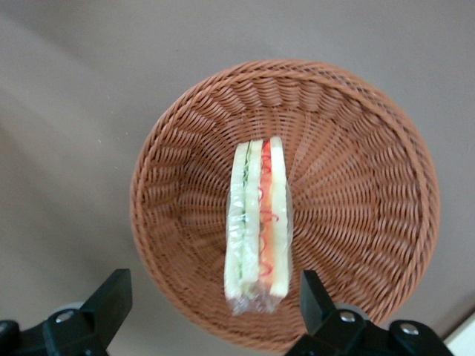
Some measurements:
The sandwich is on the left or the right of the end effector? Tell me briefly. Hmm, right.
Is the basket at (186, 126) positioned to the left or right of the gripper in this frame? Tell me briefly. Going by the photo, left.
